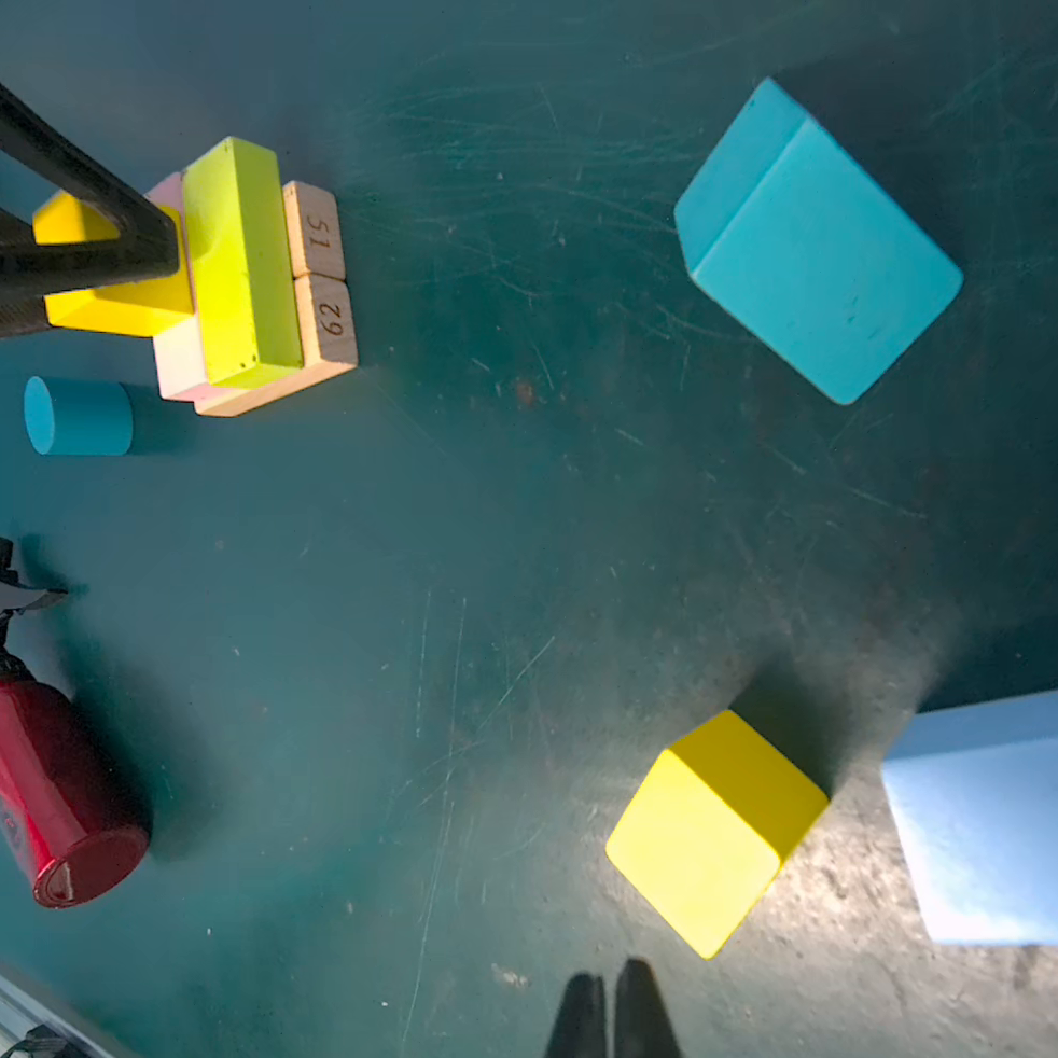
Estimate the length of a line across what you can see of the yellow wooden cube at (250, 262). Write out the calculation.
Real size ≈ 3.2 cm
Opposite edges: (189, 270), (289, 257)
Apparent size = √((289 − 189)² + (270 − 257)²) = 101 px
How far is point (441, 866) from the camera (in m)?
0.236
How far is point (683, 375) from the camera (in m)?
0.166
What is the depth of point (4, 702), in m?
0.364
